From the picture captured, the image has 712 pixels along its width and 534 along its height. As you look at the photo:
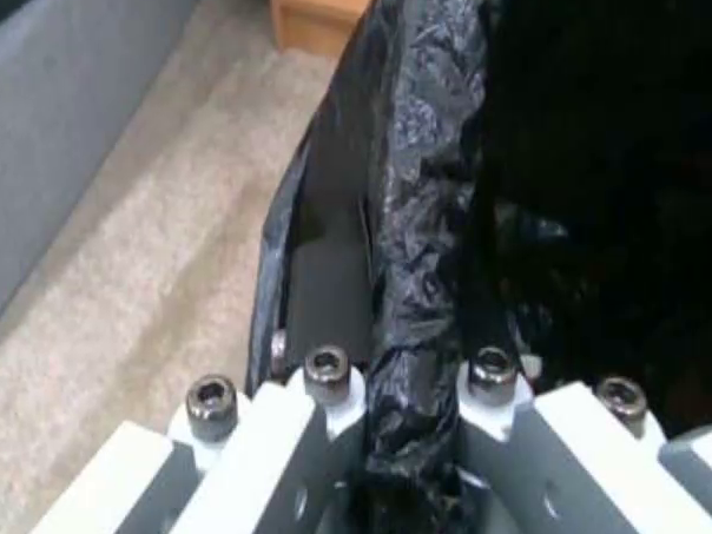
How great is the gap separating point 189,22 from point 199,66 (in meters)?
0.09

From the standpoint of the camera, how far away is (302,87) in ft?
2.47

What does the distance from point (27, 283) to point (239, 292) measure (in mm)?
227

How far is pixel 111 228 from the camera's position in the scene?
0.63 meters

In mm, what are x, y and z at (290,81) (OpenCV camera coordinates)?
(-89, -187, 764)

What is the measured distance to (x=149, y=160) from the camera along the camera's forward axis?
2.249 ft

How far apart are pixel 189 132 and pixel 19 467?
0.35 meters

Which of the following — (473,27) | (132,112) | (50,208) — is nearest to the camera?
(473,27)

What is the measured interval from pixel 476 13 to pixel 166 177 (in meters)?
0.62

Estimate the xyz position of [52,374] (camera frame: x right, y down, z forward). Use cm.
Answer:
(-28.4, 7.5, 52.8)

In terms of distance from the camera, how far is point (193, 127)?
717 mm

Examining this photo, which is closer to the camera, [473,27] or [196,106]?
[473,27]

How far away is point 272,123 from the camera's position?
71.9cm

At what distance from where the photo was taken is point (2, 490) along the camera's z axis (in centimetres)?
47.0

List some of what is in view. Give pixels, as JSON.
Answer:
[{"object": "black plastic bag", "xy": [430, 180]}]

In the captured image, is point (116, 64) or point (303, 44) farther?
point (303, 44)

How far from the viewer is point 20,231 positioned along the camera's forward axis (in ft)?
1.86

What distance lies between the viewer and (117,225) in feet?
2.06
